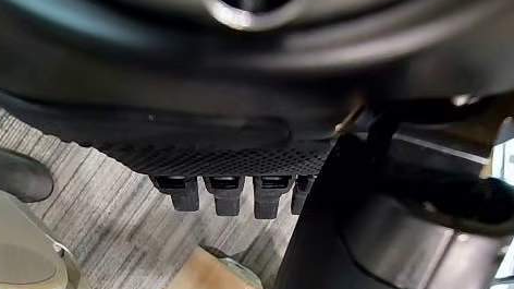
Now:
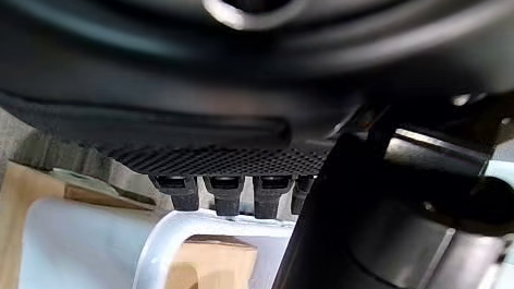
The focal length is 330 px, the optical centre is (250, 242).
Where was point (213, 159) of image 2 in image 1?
on the gripper
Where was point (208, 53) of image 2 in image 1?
on the gripper
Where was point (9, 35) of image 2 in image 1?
on the gripper
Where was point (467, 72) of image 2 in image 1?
on the gripper
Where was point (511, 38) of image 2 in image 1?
on the gripper
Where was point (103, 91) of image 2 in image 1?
on the gripper
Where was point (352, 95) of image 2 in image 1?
on the gripper
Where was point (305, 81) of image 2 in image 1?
on the gripper
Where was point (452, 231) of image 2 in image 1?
on the gripper
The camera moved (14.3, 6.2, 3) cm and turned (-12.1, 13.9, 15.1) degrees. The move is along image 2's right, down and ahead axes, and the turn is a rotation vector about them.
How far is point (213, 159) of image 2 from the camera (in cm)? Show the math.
Same point in image 1: it moves with the camera, so can't triangulate
Estimated depth ≈ 8.5 cm
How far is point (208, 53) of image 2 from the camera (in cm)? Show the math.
Same point in image 1: it moves with the camera, so can't triangulate
Estimated depth ≈ 4.6 cm
